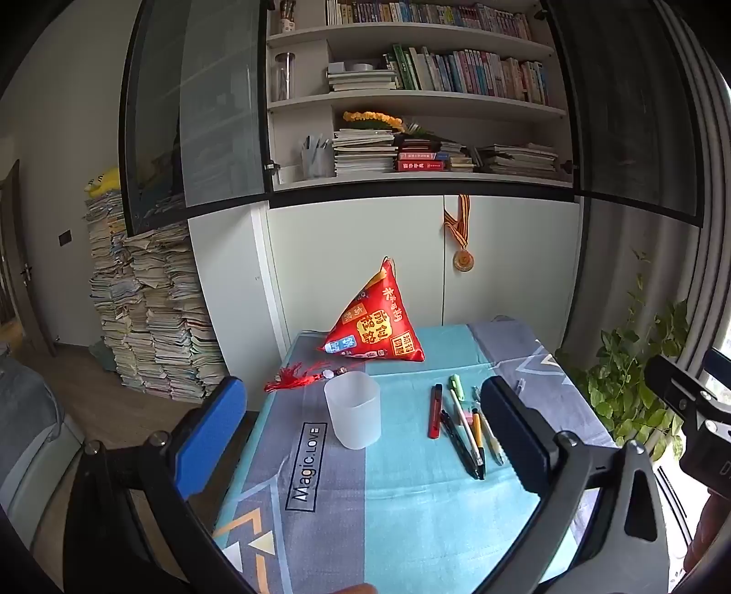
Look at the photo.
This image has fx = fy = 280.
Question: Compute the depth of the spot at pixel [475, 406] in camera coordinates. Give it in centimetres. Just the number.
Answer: 42.0

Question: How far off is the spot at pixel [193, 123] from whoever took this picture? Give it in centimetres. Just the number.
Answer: 60.5

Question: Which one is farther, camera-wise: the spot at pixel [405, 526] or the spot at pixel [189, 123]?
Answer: spot at pixel [189, 123]

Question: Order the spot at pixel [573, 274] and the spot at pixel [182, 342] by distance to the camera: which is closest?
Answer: spot at pixel [573, 274]

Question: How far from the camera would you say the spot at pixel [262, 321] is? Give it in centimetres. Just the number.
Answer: 84.7

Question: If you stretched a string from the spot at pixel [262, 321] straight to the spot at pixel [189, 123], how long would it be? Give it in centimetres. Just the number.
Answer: 68.9

